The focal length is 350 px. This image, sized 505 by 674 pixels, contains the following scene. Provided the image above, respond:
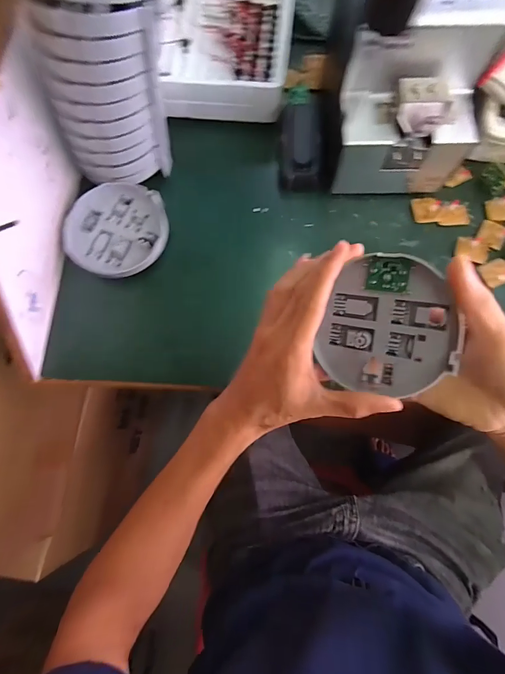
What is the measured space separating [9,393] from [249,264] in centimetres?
36.2

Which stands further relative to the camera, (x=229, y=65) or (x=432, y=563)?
(x=432, y=563)

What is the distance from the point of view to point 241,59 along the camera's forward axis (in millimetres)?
397

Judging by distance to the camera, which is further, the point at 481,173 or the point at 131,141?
the point at 481,173

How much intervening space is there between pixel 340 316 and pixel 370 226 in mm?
172

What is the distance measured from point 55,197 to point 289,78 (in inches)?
12.76

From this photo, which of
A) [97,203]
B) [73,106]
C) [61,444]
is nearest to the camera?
[73,106]

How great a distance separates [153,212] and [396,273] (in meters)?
0.263

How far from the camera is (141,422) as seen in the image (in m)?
0.922

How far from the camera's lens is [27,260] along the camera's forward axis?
33.0 centimetres

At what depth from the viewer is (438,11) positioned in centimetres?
28.1

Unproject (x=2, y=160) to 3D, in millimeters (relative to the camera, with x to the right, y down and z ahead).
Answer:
(-211, -150, 293)

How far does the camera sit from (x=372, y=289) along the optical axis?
0.258 m

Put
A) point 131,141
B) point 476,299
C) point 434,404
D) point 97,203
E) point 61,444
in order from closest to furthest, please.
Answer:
point 476,299, point 434,404, point 131,141, point 97,203, point 61,444

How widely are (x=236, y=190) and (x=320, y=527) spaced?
19.05 inches

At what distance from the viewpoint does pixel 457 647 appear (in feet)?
0.950

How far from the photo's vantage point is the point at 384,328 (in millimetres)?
260

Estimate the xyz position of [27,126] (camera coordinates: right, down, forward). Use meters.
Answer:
(-0.208, -0.195, 0.321)

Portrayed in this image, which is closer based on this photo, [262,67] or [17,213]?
[17,213]

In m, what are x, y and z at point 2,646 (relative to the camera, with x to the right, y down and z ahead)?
(-0.433, 0.536, 0.599)

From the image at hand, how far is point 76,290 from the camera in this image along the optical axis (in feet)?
1.262

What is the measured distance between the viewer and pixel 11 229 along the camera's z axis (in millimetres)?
308

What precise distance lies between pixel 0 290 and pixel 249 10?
1.412 feet
